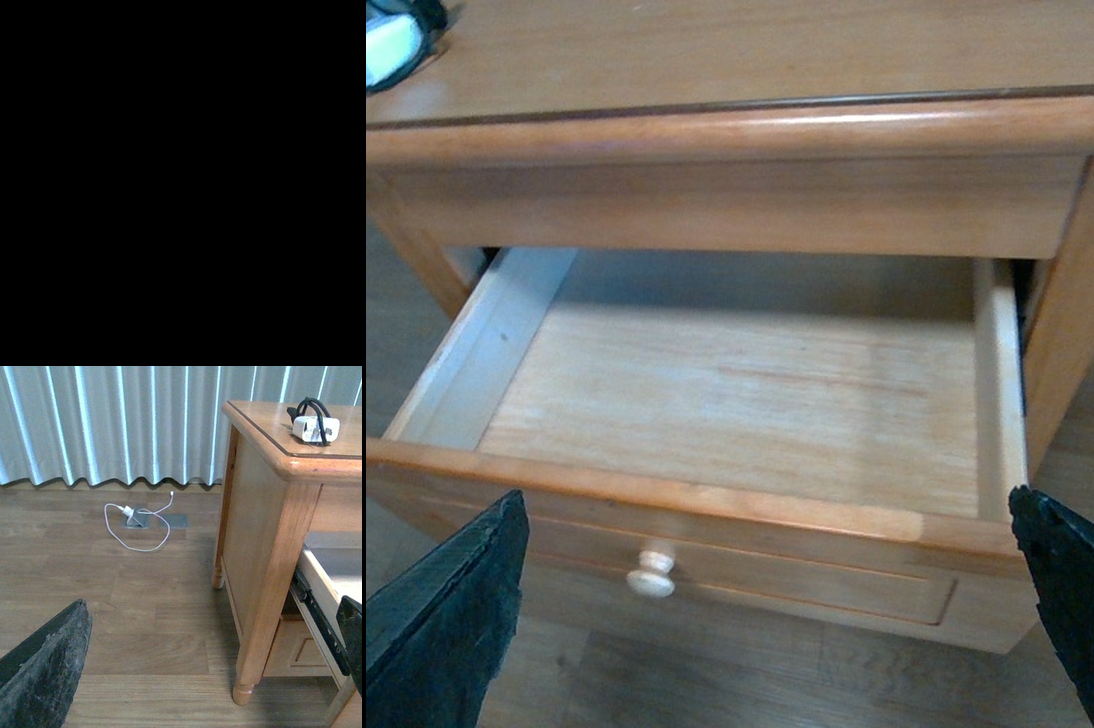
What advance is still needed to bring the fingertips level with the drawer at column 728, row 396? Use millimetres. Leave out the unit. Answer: 283
